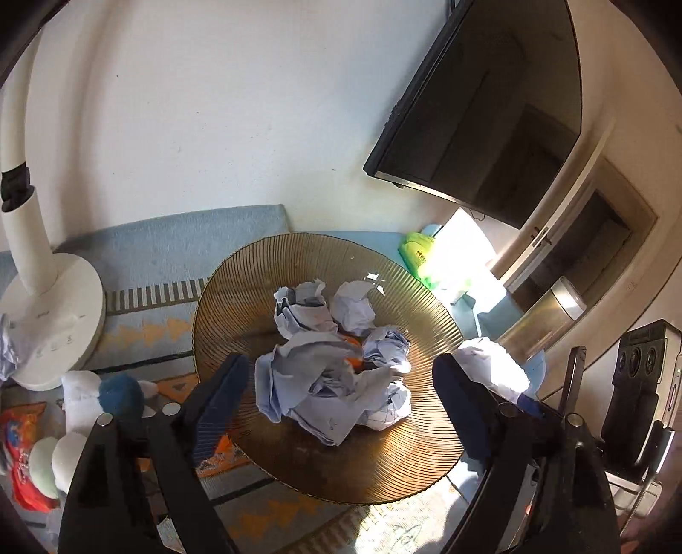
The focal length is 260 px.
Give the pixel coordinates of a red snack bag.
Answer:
(21,452)

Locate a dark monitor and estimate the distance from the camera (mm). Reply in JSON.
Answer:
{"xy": [482, 111], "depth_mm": 256}

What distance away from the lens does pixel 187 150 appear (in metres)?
0.22

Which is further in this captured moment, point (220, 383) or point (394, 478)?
point (394, 478)

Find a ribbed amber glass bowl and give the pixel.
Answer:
[239, 298]

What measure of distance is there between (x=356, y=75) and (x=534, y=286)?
332.1cm

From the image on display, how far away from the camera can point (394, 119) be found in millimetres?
227

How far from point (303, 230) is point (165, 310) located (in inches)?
10.31

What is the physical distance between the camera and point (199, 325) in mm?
162

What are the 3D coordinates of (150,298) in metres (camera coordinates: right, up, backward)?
(-0.193, -0.014, -0.220)

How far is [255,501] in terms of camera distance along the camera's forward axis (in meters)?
0.14

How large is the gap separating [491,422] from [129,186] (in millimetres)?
346

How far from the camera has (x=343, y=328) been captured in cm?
27.5

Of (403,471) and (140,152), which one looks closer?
(403,471)

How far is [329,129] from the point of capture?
30.1 centimetres

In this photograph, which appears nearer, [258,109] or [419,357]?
[258,109]

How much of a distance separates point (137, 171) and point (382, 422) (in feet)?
1.16

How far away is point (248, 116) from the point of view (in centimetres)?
23.2

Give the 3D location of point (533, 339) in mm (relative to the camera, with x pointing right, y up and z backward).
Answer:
(313, -88, -328)

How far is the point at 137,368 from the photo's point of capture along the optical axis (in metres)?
0.17
